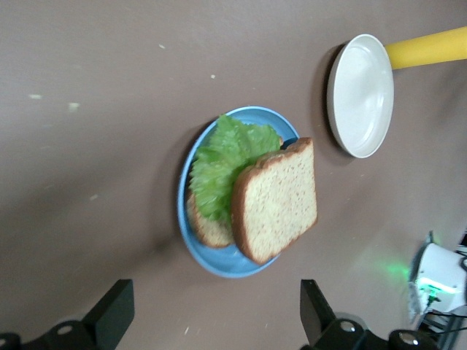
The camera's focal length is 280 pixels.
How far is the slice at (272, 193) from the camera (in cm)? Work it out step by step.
True size ≈ 11.4 cm
Edges: (270, 153), (276, 255)
Apparent size = sqrt((276 - 270)^2 + (255 - 153)^2) = 102 px
Depth = focal length * true size / apparent size = 280 * 11.4 / 102 = 31.3 cm
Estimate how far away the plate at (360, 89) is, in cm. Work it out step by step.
True size ≈ 19.9 cm
Edges: (360, 35), (360, 157)
Apparent size = 157 - 35 = 122 px
Depth = focal length * true size / apparent size = 280 * 19.9 / 122 = 45.7 cm
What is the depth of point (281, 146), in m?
0.37
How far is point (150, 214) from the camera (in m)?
0.28
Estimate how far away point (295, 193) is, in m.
0.33
